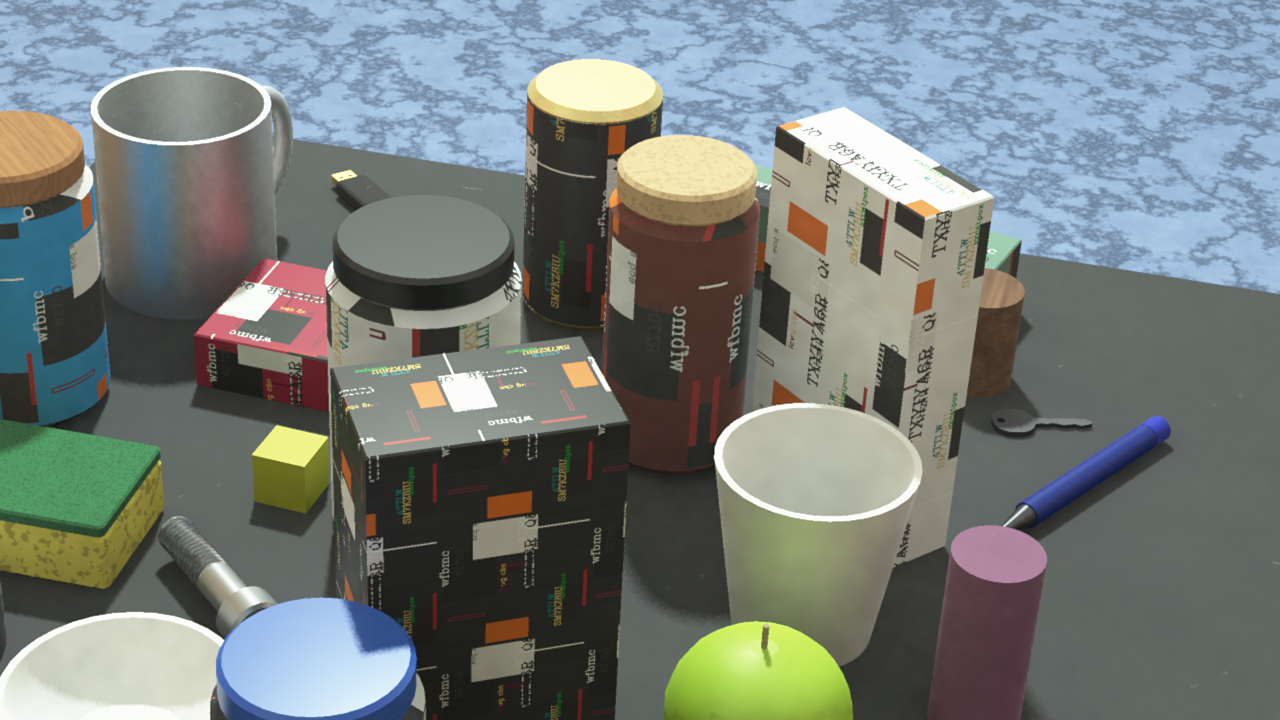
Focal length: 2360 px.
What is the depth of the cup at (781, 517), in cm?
93.9
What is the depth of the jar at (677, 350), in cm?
107.2
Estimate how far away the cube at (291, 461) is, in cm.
102.9
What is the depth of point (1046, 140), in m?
3.495
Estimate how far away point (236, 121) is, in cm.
120.2
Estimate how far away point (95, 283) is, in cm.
107.2
